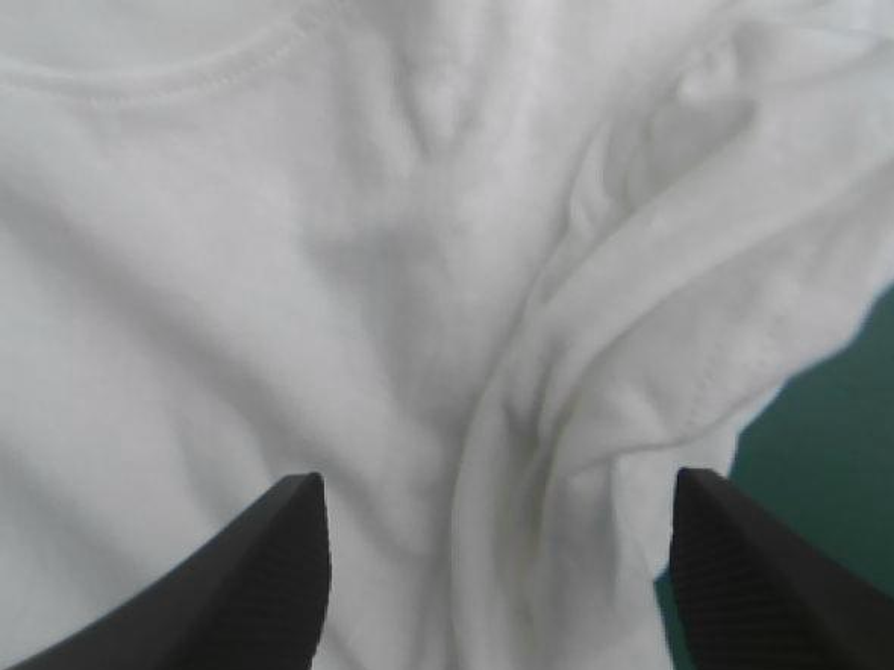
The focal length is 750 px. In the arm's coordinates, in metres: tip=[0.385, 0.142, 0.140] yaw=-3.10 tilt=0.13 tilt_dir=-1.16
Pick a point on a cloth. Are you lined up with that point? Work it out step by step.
Cloth: at (487, 264)
Going straight down, the gripper lands at: (500, 408)
Offset right in the image: about -0.004 m
Offset up in the image: about 0.034 m
Image right, in the arm's axes = (cos(yaw), sin(yaw)) = (cos(-3.10), sin(-3.10)) = (-0.999, -0.042)
Image up, in the arm's axes = (-sin(yaw), cos(yaw)) = (0.042, -0.999)
Move = offset right * image right + offset up * image up = -0.004 * (-0.999, -0.042) + 0.034 * (0.042, -0.999) = (0.005, -0.034) m
Target = tip + move = (0.385, 0.142) + (0.005, -0.034) = (0.390, 0.108) m
Distance to move = sqrt(0.005^2 + (-0.034)^2) = 0.034 m
Lined up (within 0.02 m)? 0.034 >= 0.02, so no
